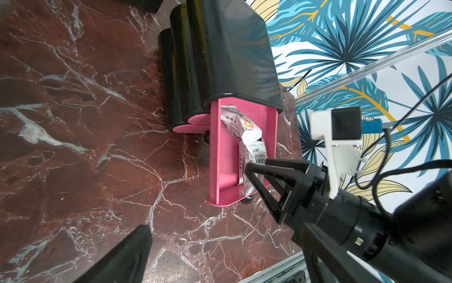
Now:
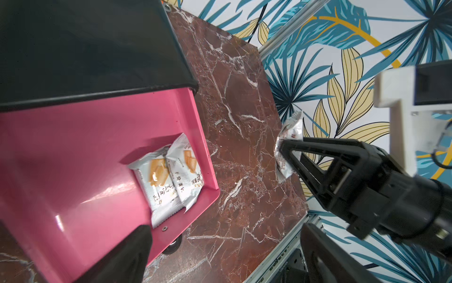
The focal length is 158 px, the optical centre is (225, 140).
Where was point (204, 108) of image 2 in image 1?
hidden
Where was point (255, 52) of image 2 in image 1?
[292, 99]
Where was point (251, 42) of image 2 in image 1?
[291, 91]
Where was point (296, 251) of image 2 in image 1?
[301, 272]
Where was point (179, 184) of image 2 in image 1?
hidden
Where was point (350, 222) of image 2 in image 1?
moved
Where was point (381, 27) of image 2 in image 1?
[397, 109]
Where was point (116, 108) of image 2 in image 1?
[243, 109]
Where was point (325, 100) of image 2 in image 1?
hidden
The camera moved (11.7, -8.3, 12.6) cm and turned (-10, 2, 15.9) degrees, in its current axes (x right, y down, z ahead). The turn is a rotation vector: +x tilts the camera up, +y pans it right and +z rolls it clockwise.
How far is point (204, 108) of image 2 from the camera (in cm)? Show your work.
Match in image 1: hidden, so can't triangulate
Estimated depth ≈ 42.6 cm
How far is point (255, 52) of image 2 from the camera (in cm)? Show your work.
Match in image 1: (292, 99)
Lens distortion: small, but non-square pixels can throw off triangulation
Estimated depth ≈ 72.3 cm
